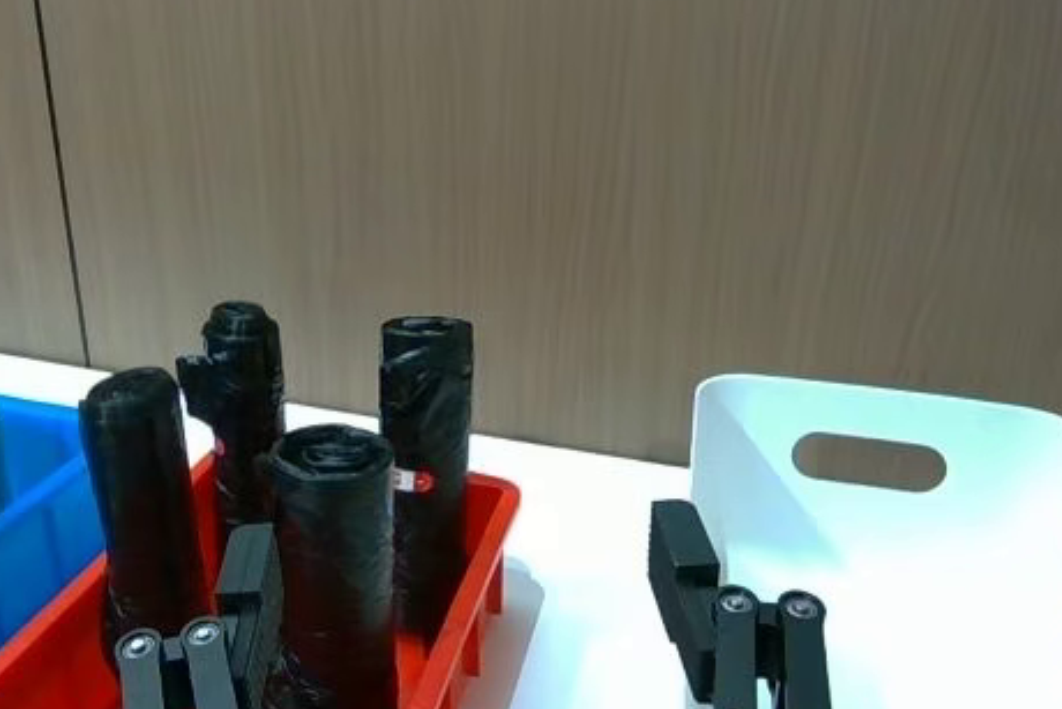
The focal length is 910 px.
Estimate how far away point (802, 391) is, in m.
0.485
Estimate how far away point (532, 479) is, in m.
0.611
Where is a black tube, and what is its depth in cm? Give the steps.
Pixel: (132, 409)
Edge pixels: (101, 519), (193, 510)
Apparent size = √((193 − 101)² + (519 − 510)²) = 92 px
Physical size ≈ 3.8 cm
Distance from the camera = focal length × physical size ÷ apparent size = 910 × 3.8 ÷ 92 = 37.6 cm
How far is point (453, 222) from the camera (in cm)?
61.9
